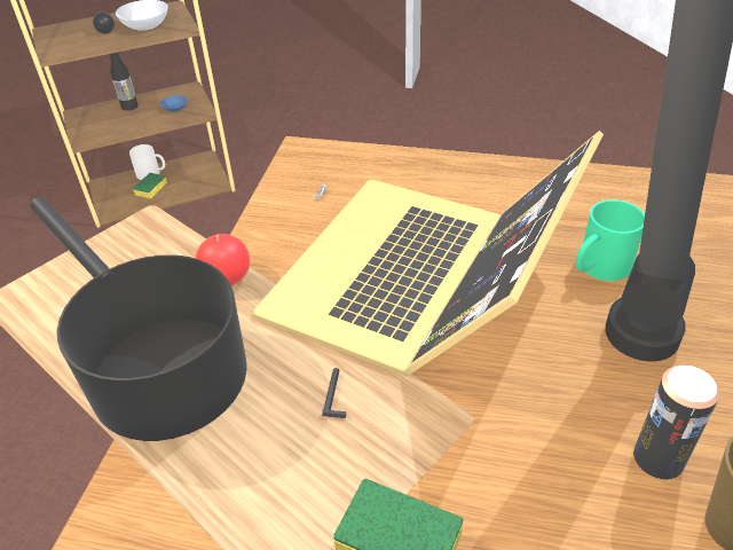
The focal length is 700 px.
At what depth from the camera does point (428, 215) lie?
1.078m

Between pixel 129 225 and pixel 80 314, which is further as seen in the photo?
pixel 129 225

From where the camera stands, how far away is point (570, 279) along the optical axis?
3.224 feet

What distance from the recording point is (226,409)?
2.742 feet

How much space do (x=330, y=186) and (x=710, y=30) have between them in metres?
0.666

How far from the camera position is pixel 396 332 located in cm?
90.1

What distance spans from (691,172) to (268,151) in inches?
89.89

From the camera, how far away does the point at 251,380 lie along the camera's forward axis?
868mm

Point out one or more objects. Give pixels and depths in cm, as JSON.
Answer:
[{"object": "laptop", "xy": [417, 268], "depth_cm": 99.0}, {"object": "hex key", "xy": [330, 398], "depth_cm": 83.4}, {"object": "mug", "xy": [611, 245], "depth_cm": 93.6}, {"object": "can", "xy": [676, 421], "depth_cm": 67.9}]

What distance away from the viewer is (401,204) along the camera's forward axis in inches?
43.46

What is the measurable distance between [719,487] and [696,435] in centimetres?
5.4

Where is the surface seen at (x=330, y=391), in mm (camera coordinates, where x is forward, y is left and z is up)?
(842, 44, -140)

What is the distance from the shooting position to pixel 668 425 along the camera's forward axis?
690 mm

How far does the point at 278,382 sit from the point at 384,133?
7.132 feet

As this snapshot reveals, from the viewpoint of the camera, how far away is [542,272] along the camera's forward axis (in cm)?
99.5

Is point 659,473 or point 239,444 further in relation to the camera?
point 239,444

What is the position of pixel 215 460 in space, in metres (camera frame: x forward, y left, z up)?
(0.786, 0.170, -0.209)

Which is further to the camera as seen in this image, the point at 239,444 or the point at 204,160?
the point at 204,160
